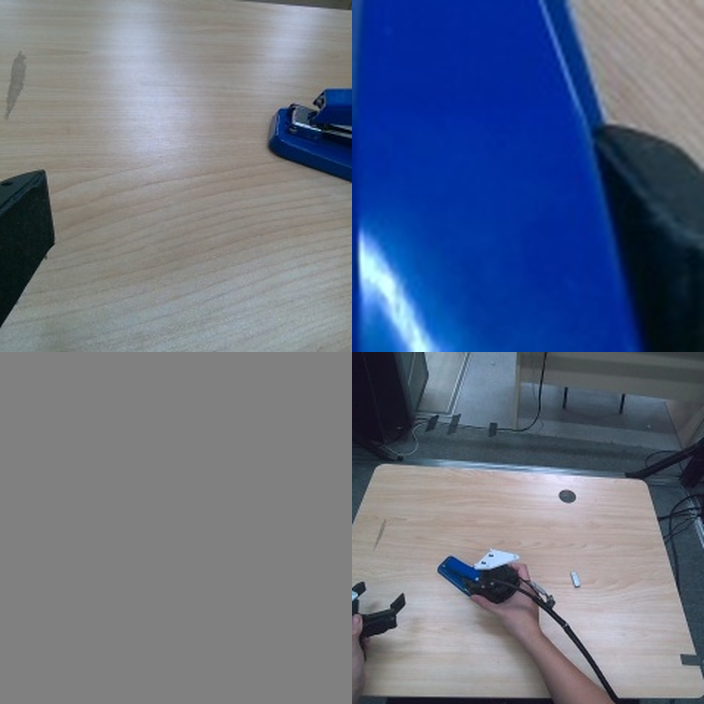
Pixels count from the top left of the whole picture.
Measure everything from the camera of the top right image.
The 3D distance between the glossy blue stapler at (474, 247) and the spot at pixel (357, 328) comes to 1.2 centimetres.
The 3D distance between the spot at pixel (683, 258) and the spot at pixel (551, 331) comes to 1.5 centimetres.
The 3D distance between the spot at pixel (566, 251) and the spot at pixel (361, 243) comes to 1.8 centimetres.
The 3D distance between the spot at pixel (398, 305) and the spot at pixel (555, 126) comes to 2.5 centimetres.
